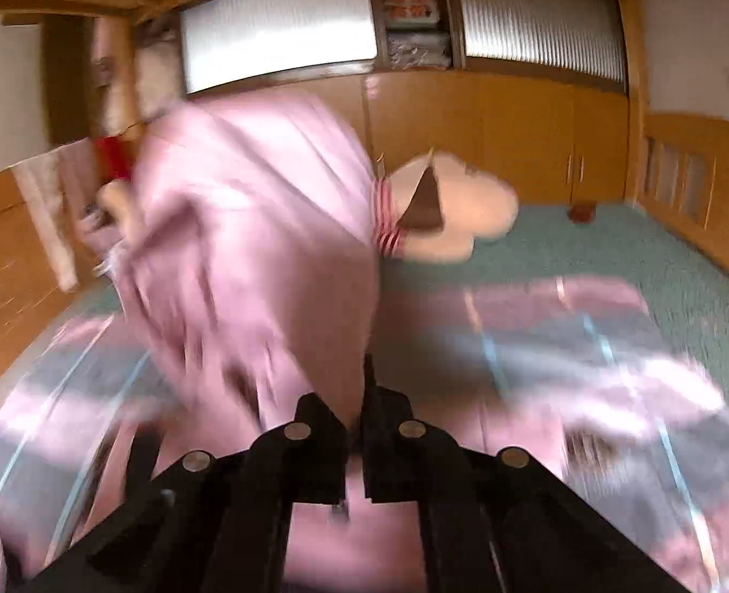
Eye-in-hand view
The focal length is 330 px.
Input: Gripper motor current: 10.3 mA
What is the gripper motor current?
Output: The gripper motor current is 10.3 mA.
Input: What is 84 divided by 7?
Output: It's 12
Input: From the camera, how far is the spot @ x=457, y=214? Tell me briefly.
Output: Maybe 74.8cm.
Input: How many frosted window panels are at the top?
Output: Two panels
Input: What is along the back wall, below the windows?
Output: It is a row of wooden cupboard doors.
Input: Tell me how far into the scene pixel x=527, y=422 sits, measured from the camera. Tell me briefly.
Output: 34.2cm, roughly.
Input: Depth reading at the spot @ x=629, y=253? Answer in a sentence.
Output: Its depth is about 67.2cm.
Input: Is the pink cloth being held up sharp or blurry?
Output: Blurry
